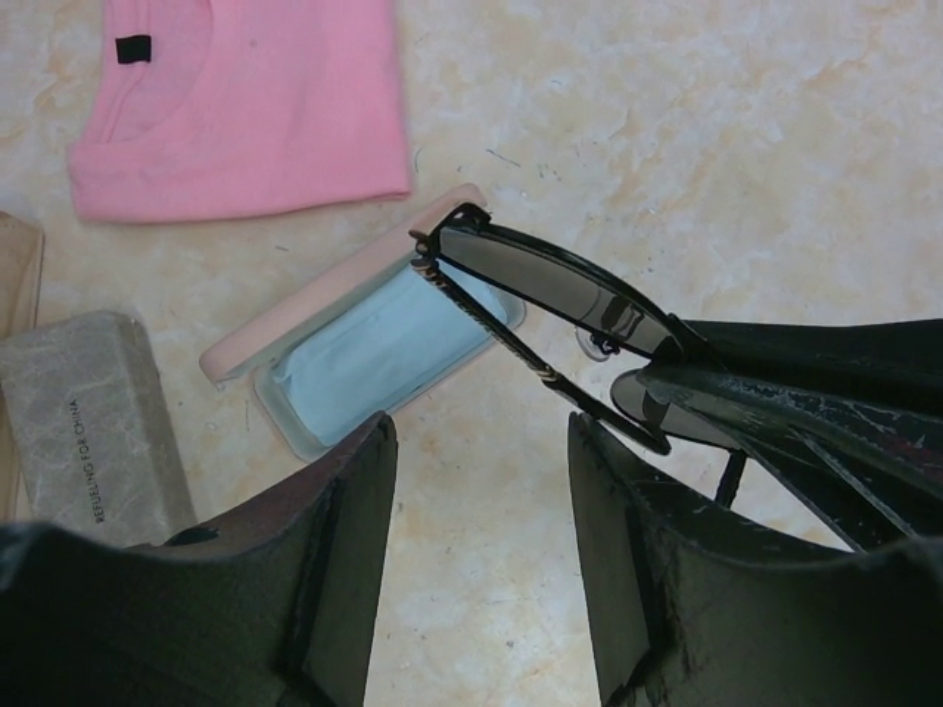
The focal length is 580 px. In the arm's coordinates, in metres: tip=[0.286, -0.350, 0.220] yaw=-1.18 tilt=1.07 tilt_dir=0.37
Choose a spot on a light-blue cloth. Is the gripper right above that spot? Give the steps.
Light-blue cloth: pixel (361, 364)
Where the gripper would land: (470, 452)
Gap right in the picture ≈ -0.066 m
Gap up in the picture ≈ 0.051 m
Picture right, in the arm's axes = (cos(yaw), sin(yaw)) = (cos(-1.18), sin(-1.18)) = (0.381, -0.925)
Picture up, in the arm's axes = (-sin(yaw), cos(yaw)) = (0.925, 0.381)
Move = gap right · picture right + gap up · picture up = -0.066 · (0.381, -0.925) + 0.051 · (0.925, 0.381) = (0.022, 0.080) m
Target = tip + move = (0.286, -0.350) + (0.022, 0.080) = (0.308, -0.270) m
Distance to move = √(0.022² + 0.080²) = 0.083 m
Lined up (within 0.02 m)? 0.083 ≥ 0.02, so no
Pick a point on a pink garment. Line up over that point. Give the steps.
Pink garment: pixel (263, 109)
Where the gripper would land: (470, 452)
Gap right in the picture ≈ -0.128 m
Gap up in the picture ≈ 0.202 m
Picture right, in the arm's axes = (cos(yaw), sin(yaw)) = (cos(-1.18), sin(-1.18)) = (0.381, -0.925)
Picture up, in the arm's axes = (-sin(yaw), cos(yaw)) = (0.925, 0.381)
Move = gap right · picture right + gap up · picture up = -0.128 · (0.381, -0.925) + 0.202 · (0.925, 0.381) = (0.138, 0.195) m
Target = tip + move = (0.286, -0.350) + (0.138, 0.195) = (0.424, -0.155) m
Distance to move = √(0.138² + 0.195²) = 0.239 m
Lined up already (within 0.02 m)? 0.239 ≥ 0.02, so no
